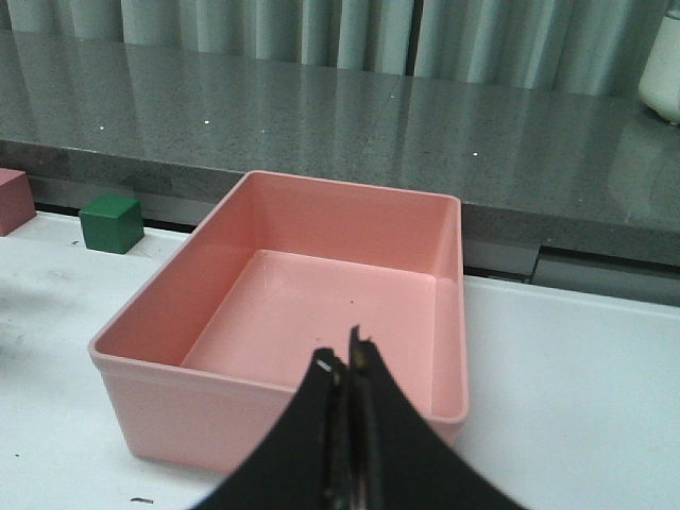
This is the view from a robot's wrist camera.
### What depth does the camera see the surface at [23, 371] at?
44.5 cm.

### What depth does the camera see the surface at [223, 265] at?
52.4 cm.

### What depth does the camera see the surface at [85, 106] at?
77.4 cm.

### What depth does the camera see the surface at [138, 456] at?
37.6 cm.

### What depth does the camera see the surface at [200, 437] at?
34.8 cm.

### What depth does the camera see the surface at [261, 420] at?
32.5 cm.

